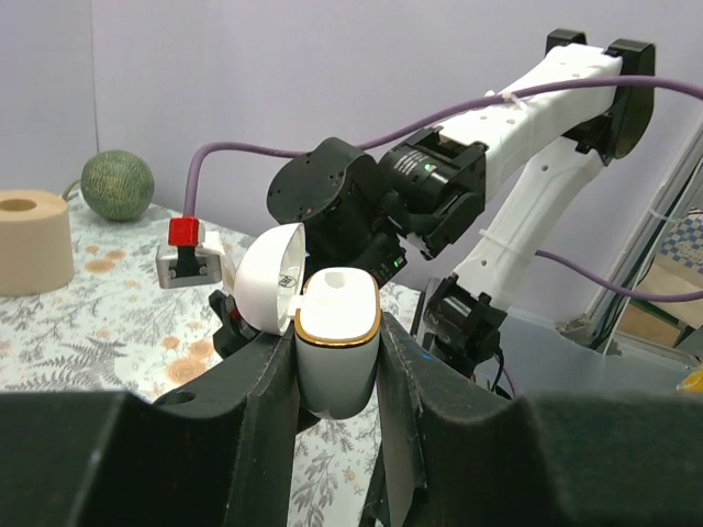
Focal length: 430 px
farther from lens, pixel (257, 75) or pixel (46, 277)	pixel (257, 75)
farther from lens, pixel (279, 453) or pixel (133, 101)	pixel (133, 101)
farther from lens, pixel (204, 292) or pixel (131, 81)	pixel (131, 81)
